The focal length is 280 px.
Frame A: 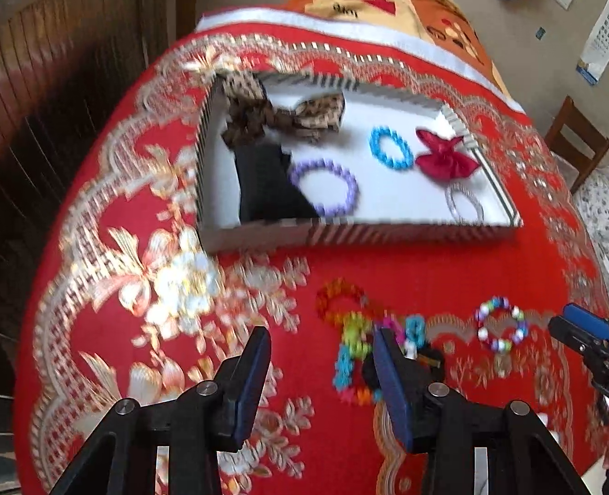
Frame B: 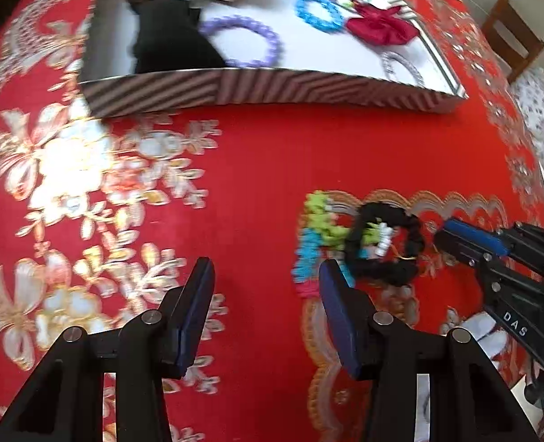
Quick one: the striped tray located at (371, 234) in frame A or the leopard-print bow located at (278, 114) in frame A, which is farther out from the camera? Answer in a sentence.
Between the leopard-print bow located at (278, 114) in frame A and the striped tray located at (371, 234) in frame A, the more distant from the lens is the leopard-print bow.
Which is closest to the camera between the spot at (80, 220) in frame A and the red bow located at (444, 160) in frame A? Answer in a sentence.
Between the spot at (80, 220) in frame A and the red bow located at (444, 160) in frame A, the one closer to the camera is the spot at (80, 220) in frame A.
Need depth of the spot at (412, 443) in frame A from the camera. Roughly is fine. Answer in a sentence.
The spot at (412, 443) in frame A is at a depth of 6 centimetres.
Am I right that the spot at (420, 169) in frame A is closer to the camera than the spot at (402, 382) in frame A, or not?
No
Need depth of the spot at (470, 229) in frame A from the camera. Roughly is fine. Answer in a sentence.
Looking through the camera, the spot at (470, 229) in frame A is about 24 centimetres away.
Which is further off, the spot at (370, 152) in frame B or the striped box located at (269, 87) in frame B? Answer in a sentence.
Of the two, the spot at (370, 152) in frame B and the striped box located at (269, 87) in frame B, the farther is the spot at (370, 152) in frame B.
